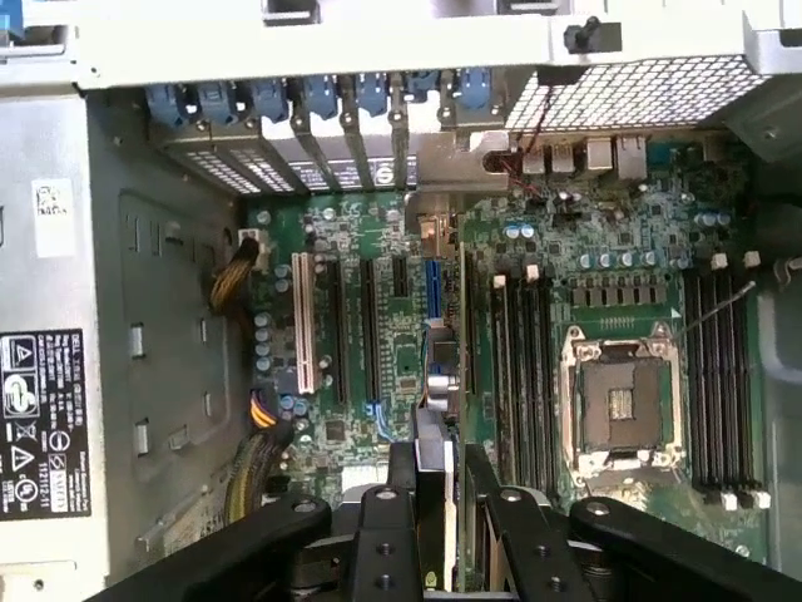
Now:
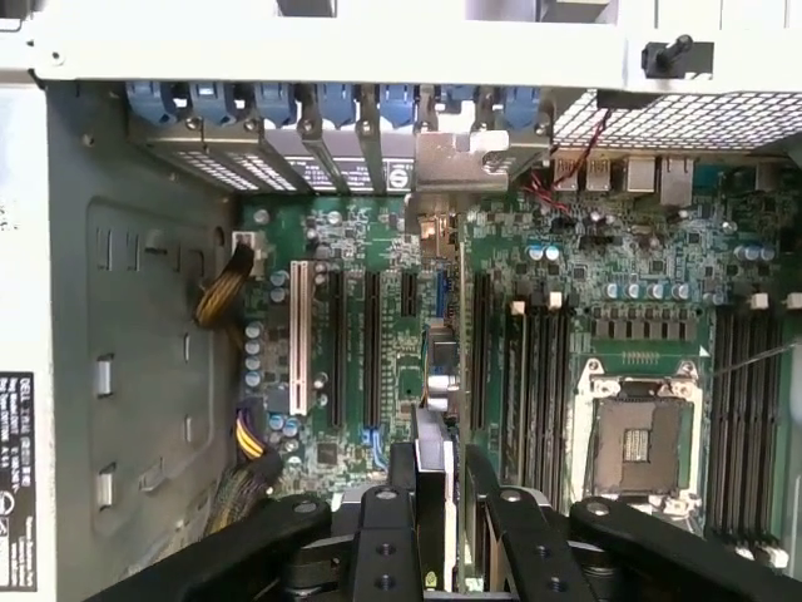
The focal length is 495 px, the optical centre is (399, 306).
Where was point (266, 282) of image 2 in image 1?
[271, 276]
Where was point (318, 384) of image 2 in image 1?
[323, 364]
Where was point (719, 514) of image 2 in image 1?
[705, 465]
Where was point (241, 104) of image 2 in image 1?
[242, 106]
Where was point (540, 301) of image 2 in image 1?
[520, 275]
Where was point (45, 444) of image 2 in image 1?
[94, 390]
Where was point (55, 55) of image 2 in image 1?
[93, 70]
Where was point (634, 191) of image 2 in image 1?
[595, 169]
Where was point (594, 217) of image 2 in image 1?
[562, 196]
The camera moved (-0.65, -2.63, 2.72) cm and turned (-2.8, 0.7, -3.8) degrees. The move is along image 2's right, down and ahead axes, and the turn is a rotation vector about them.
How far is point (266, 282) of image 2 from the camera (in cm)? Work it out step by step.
Match in image 1: (271, 276)
Lens distortion: small
With the camera's turn undone = (271, 276) rotated by (2.8, -0.7, 3.8) degrees = (267, 243)
Disparity in y = 243 - 282 = -39 px
Pixels from centre = 243 - 306 = -63 px
Depth = (focal length · move down - pixels from centre · move ahead) / disparity = (495 · (-2.63) - (-63) · 2.72) / (-39) = (-1301.85 - (-171.36)) / (-39) = -1130.49 / (-39) = 29.0 cm
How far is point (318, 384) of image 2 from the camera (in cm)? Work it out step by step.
Match in image 1: (323, 364)
Lens distortion: small
With the camera's turn undone = (323, 364) rotated by (2.8, -0.7, 3.8) degrees = (314, 334)
Disparity in y = 334 - 384 = -50 px
Pixels from centre = 334 - 306 = 28 px
Depth = (focal length · move down - pixels from centre · move ahead) / disparity = (495 · (-2.63) - 28 · 2.72) / (-50) = (-1301.85 - 76.16) / (-50) = -1378.01 / (-50) = 27.6 cm
